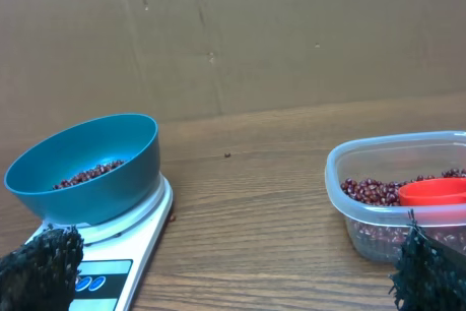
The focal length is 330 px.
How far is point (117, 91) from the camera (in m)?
0.67
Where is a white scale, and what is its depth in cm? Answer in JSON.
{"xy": [120, 240], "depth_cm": 34.3}
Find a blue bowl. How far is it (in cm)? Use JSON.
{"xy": [116, 137], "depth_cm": 44.9}
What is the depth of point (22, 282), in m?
0.07
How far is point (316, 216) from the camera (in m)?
0.36
